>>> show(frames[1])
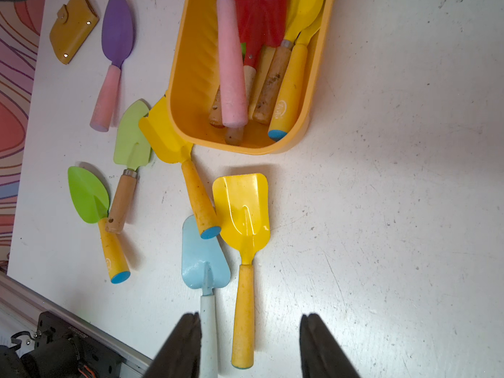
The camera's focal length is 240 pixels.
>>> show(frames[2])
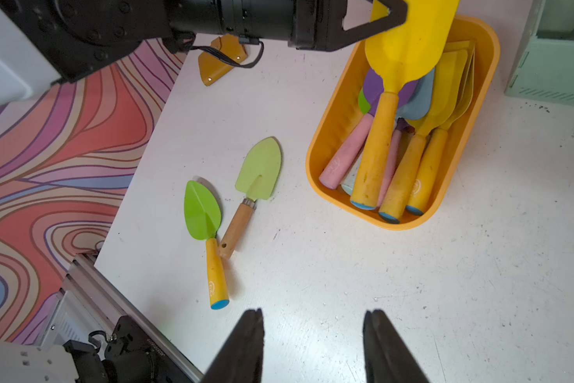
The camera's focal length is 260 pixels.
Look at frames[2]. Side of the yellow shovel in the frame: right.
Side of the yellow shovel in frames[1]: left.
